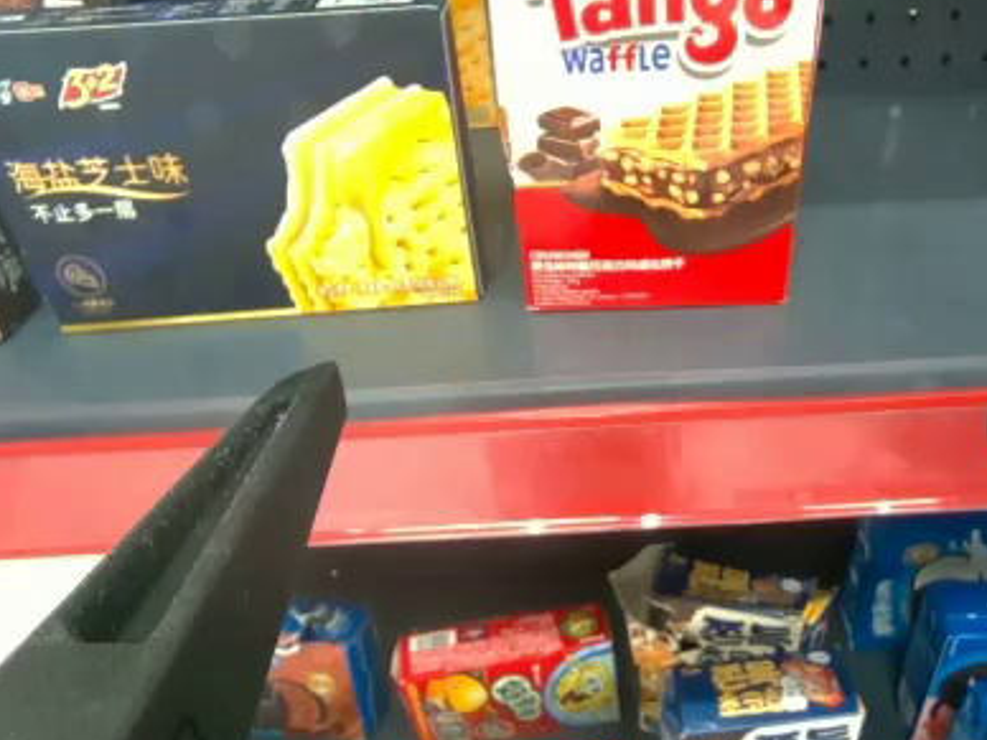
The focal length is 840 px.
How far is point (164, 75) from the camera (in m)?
0.24
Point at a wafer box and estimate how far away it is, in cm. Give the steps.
Pixel: (662, 136)
Endpoints: (507, 144), (807, 144)
Span in pixels = 807 - 507 = 300 px
Real span ~ 9.1 cm
Depth = focal length * real span / span in pixels = 840 * 9.1 / 300 = 25.5 cm
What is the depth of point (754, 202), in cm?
26.1
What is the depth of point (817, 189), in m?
0.34
